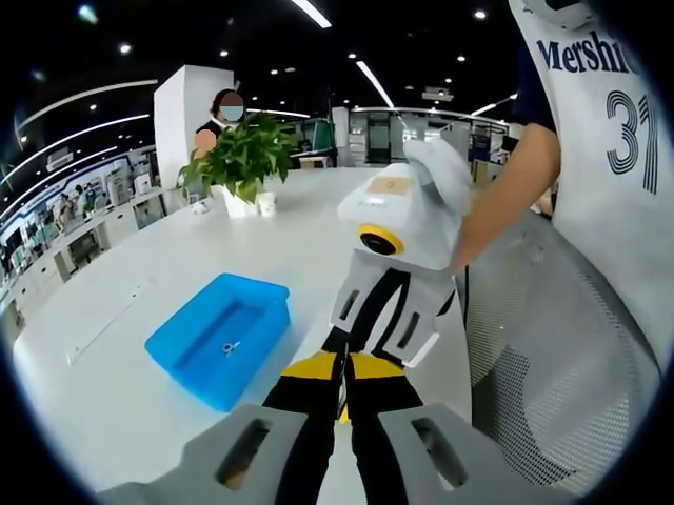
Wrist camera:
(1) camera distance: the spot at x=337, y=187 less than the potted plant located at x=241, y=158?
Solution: no
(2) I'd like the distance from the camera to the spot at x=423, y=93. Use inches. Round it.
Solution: 159 in, roughly.
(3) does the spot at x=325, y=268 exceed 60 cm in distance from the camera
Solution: no
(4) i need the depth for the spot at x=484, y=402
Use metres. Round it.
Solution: 0.16 m from the camera.
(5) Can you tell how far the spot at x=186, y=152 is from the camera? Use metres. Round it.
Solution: It's roughly 2.27 m from the lens.
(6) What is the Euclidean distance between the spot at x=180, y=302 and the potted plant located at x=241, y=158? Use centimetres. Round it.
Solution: Somewhere around 39 cm.
